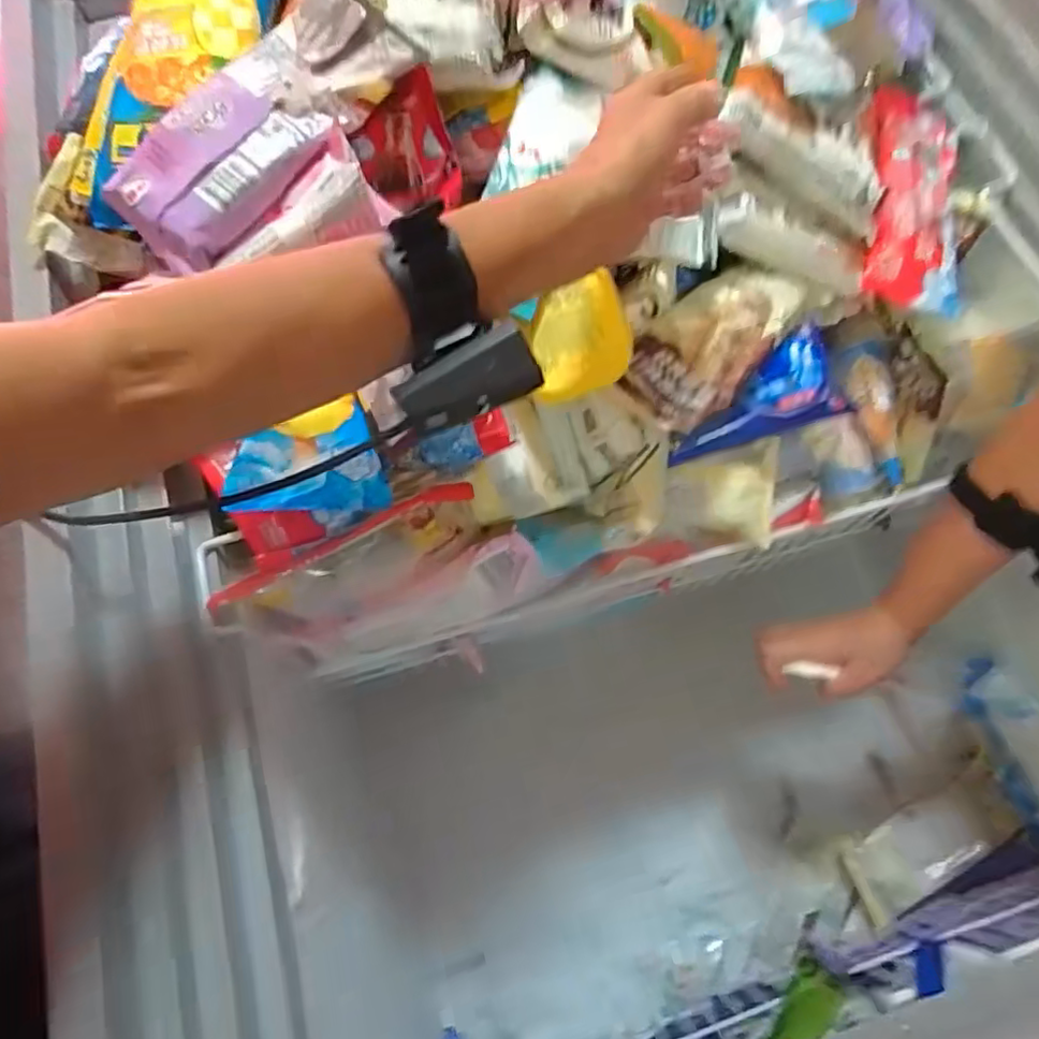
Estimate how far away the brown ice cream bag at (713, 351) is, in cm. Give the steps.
Opposite edges: (793, 280), (653, 419)
Real size ≈ 13.9 cm
Apparent size = √((793 − 653)² + (419 − 280)²) = 197 px
Focal length ≈ 670 px
Distance = focal length × real size ÷ apparent size = 670 × 13.9 ÷ 197 = 47.3 cm
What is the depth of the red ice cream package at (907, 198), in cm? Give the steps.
Opposite edges: (914, 93), (907, 308)
Real size ≈ 16.8 cm
Apparent size = √((914 − 907)² + (308 − 93)²) = 215 px
Distance = focal length × real size ÷ apparent size = 670 × 16.8 ÷ 215 = 52.4 cm
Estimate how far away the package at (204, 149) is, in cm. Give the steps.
Opposite edges: (138, 234), (306, 73)
Real size ≈ 12.8 cm
Apparent size = √((306 − 138)² + (234 − 73)²) = 233 px
Distance = focal length × real size ÷ apparent size = 670 × 12.8 ÷ 233 = 36.8 cm
